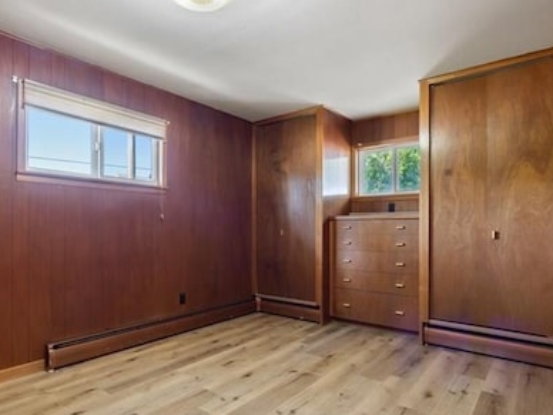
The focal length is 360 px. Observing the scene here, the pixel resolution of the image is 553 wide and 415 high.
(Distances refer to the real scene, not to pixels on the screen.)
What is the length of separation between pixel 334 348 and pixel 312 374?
61 cm

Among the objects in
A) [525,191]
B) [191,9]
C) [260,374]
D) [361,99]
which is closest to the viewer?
[191,9]

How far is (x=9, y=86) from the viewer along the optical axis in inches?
91.7

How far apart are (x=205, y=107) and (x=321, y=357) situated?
273 centimetres

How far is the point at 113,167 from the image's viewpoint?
2.99 metres

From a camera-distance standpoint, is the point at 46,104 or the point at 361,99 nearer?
the point at 46,104

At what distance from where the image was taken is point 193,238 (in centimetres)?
363

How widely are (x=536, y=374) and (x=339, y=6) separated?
8.92 ft

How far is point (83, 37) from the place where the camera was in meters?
2.43

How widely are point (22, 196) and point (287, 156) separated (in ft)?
8.80

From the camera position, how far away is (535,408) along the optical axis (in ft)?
6.74

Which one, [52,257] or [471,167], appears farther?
[471,167]

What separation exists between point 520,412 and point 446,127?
217 cm

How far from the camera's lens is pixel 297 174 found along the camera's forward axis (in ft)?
13.5

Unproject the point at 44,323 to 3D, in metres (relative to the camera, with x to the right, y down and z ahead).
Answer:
(-1.67, 0.83, 2.40)

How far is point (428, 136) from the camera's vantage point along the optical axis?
3314 mm

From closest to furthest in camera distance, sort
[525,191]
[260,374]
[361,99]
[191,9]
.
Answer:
[191,9] < [260,374] < [525,191] < [361,99]

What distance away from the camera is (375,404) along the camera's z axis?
2.03m

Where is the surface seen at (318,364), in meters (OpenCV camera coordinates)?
(0.29, 1.16, 2.62)

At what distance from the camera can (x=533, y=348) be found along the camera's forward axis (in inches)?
108

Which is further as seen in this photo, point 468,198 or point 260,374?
point 468,198

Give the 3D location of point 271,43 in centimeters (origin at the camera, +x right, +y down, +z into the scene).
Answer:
(-6, -114, 264)

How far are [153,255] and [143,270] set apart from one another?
0.16m
